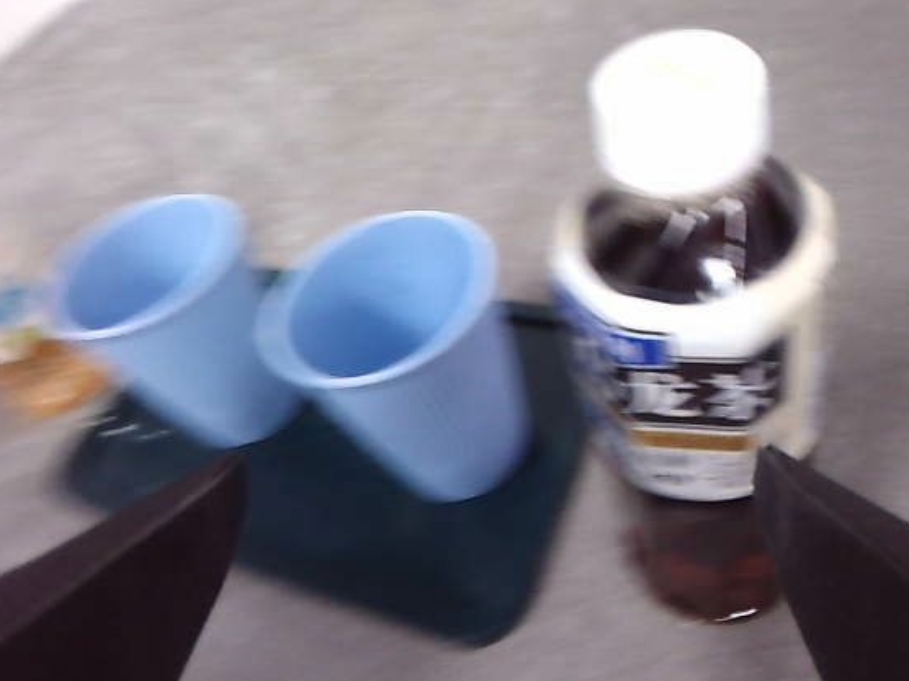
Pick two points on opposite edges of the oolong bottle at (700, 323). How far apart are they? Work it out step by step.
True size: about 5.9 cm
Opposite edges: (561, 311), (820, 335)
Size in the image = sqrt((820 - 561)^2 + (335 - 311)^2) = 260 px
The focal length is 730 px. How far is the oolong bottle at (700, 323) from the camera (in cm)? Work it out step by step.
Distance from the camera = focal length * true size / size in the image = 730 * 5.9 / 260 = 16.6 cm
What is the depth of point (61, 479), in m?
0.37
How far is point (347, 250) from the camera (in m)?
0.28
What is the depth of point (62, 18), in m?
0.83
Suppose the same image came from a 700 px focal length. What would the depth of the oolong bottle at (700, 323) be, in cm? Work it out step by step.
Distance from the camera = focal length * true size / size in the image = 700 * 5.9 / 260 = 15.9 cm
